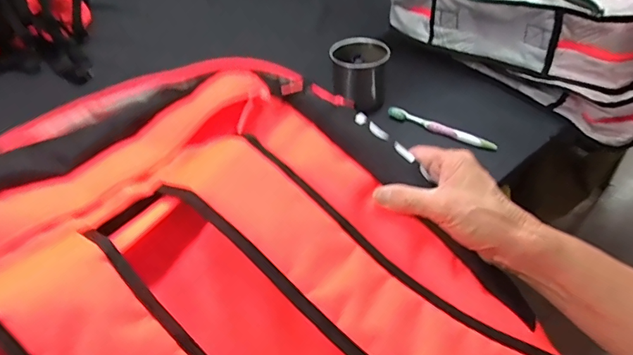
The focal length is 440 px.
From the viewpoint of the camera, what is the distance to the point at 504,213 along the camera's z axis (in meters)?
0.342

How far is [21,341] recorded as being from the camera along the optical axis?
259 millimetres

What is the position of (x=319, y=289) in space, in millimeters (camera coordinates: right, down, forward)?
(3, 86, 339)

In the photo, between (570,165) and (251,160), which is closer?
(251,160)

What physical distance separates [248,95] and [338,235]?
0.163 meters

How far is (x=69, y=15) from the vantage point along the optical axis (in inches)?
41.10

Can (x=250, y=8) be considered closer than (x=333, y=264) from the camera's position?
No

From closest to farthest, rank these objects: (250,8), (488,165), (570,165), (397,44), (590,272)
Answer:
(590,272) < (488,165) < (397,44) < (570,165) < (250,8)

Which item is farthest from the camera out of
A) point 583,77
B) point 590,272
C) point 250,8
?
point 250,8

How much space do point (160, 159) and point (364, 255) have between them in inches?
7.71

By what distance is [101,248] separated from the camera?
0.297m

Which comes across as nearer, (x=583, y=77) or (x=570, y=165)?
(x=583, y=77)

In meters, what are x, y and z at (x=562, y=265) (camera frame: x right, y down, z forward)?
(0.187, 0.067, 0.336)

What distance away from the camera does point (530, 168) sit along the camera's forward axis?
3.810 feet

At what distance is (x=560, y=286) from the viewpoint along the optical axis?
344mm

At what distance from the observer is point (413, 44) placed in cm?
93.0

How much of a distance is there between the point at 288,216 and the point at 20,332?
191 millimetres

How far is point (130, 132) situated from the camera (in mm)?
398

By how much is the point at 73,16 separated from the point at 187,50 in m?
0.420

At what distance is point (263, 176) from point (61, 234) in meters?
0.156

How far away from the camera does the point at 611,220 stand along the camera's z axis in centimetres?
163.3

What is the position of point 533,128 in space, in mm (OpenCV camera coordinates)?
(369, -83, 752)

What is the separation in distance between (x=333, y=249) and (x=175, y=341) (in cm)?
13.2
